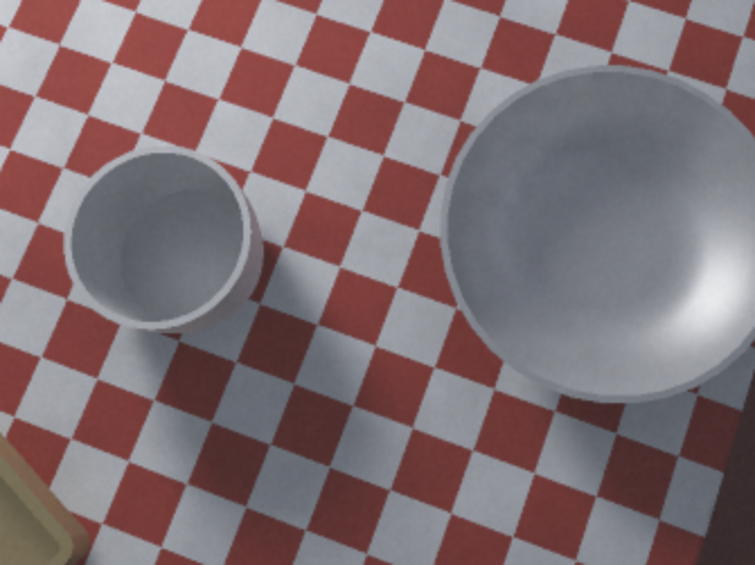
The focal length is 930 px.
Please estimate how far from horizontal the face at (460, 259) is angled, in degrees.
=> 56 deg
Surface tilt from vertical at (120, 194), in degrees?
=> 5 deg
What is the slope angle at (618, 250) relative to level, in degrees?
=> 0 deg
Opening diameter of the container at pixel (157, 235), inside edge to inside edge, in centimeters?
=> 7 centimetres
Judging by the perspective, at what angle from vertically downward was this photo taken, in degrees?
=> 11 deg
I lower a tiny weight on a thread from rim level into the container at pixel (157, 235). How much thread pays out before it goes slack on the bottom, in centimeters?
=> 4 centimetres
